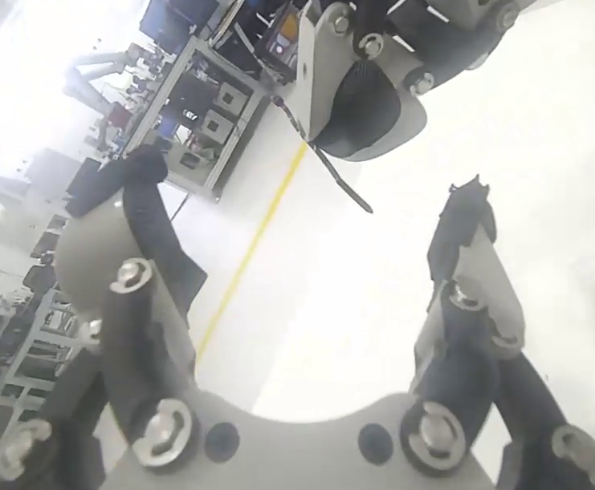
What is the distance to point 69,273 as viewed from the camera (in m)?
0.083

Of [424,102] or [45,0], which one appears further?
[45,0]

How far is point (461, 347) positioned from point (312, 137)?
0.118 m

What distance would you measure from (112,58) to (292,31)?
165.1cm

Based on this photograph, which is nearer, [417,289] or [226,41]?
[417,289]

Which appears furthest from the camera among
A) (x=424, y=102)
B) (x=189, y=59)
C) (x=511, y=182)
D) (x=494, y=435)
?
(x=189, y=59)

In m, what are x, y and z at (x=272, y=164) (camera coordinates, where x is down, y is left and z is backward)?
(-0.648, 0.192, -2.693)

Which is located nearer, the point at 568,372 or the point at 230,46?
the point at 568,372

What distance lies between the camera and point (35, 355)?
12.264 feet

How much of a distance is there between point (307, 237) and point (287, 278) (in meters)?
0.247

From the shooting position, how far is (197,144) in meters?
3.380

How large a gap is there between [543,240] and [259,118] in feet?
10.780

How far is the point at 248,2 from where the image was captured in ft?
9.685

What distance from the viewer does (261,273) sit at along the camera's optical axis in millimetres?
2207

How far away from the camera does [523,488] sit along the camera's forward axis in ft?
0.244

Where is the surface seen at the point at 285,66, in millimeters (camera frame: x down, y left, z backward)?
(-1536, 103, -2844)

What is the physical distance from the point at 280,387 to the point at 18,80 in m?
5.762

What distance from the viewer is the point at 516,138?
40.1 centimetres

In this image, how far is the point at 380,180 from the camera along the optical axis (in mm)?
568

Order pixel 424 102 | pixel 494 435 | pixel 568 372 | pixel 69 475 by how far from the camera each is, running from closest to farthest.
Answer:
pixel 69 475
pixel 568 372
pixel 494 435
pixel 424 102

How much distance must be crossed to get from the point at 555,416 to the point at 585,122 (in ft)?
1.288

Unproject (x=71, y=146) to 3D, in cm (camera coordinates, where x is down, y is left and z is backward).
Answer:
(-142.0, 316.1, -488.1)

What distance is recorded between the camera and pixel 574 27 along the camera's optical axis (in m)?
0.384
